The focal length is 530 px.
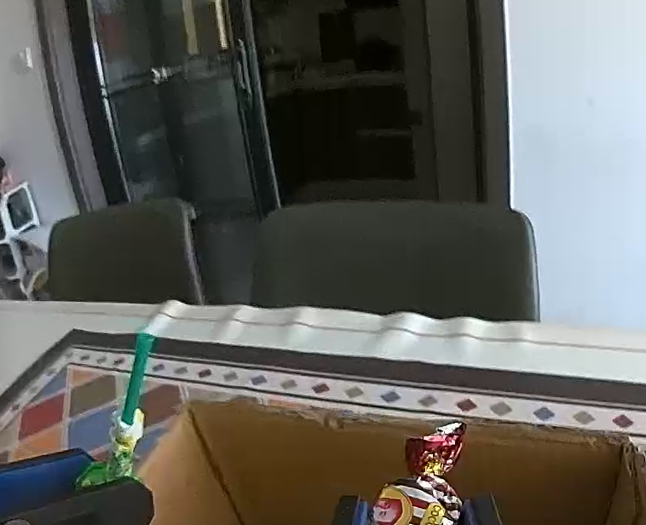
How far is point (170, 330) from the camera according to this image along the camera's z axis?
68.5 centimetres

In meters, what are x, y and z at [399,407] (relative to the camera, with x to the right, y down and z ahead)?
(0.069, 0.132, 0.464)

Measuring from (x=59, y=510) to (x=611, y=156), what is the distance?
1.27 metres

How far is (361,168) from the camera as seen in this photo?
3.45m

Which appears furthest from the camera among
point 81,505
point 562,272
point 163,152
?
point 163,152

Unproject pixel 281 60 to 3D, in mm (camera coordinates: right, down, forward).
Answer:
(-328, -1429, 3514)

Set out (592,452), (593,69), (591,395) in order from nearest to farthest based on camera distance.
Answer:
(592,452) < (591,395) < (593,69)

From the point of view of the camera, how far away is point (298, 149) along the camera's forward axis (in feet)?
11.69

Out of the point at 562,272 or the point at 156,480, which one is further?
the point at 562,272

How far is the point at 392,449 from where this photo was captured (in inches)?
9.14

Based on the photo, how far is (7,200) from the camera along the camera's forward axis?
1860mm

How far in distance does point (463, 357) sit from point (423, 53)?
1.16 meters

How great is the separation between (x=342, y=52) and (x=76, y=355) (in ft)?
10.21

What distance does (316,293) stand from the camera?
678mm

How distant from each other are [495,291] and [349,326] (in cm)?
17.5

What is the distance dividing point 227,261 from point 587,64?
1.35 metres

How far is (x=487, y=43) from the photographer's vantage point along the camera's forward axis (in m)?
1.10

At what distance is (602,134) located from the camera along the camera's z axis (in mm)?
1082

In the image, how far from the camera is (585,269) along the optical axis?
1.23 meters

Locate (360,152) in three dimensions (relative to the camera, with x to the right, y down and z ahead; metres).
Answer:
(0.230, -0.723, 3.412)

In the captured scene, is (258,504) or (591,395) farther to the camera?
(591,395)

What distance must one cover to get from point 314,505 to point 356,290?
401mm

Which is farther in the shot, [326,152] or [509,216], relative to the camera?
[326,152]
